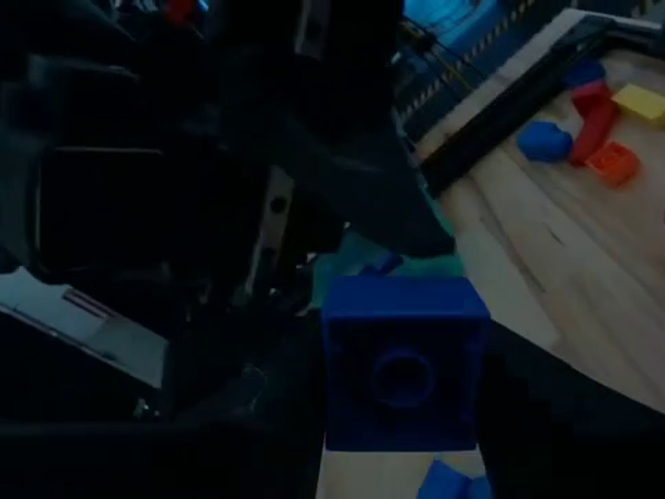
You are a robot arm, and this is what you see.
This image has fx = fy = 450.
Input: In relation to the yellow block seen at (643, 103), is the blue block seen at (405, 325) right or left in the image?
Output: Left
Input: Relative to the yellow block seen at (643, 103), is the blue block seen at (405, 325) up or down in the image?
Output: Down
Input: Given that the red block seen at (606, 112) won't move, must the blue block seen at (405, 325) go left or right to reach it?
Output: Right
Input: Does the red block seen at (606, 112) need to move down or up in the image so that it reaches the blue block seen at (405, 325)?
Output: Down
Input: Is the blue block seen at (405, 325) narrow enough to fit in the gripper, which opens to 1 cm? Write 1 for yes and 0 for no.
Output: 0
